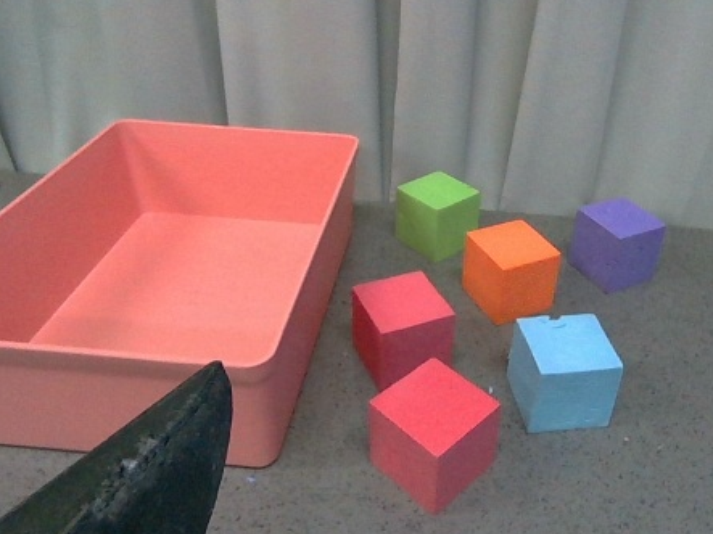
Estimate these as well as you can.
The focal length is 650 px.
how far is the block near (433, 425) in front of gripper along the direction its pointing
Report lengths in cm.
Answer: approx. 20.8 cm
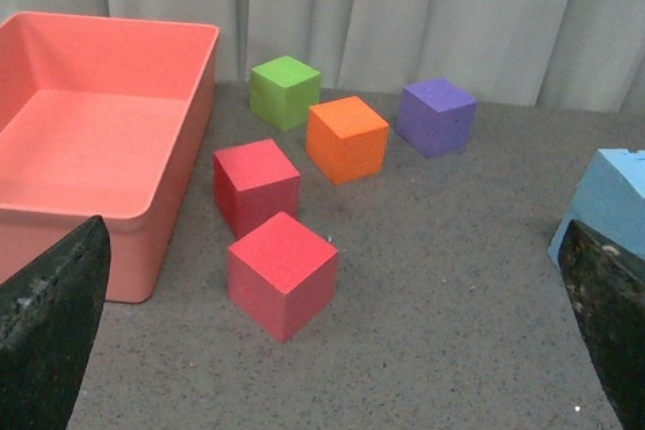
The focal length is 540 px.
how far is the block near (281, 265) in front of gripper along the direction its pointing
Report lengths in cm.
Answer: approx. 21.4 cm
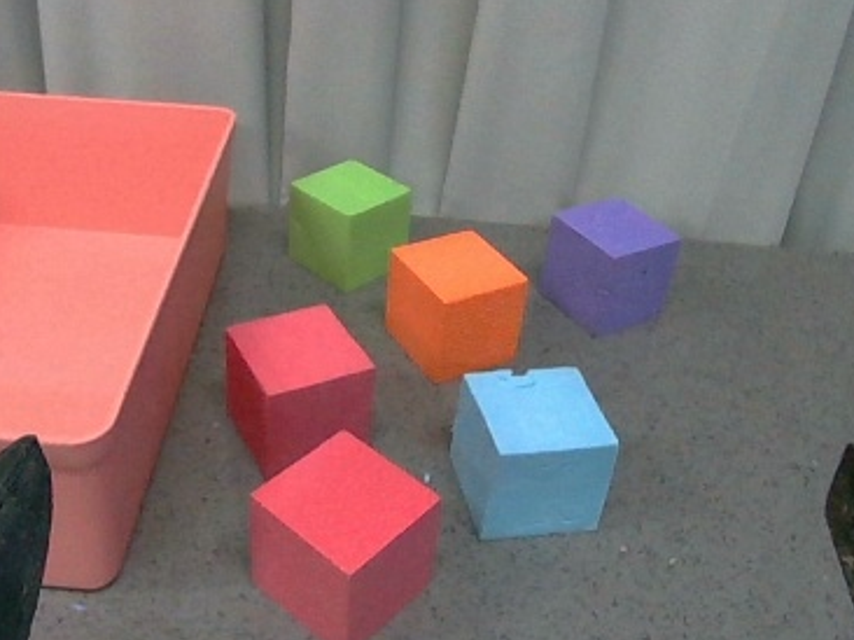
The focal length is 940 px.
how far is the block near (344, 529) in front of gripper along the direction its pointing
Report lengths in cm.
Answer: approx. 20.9 cm
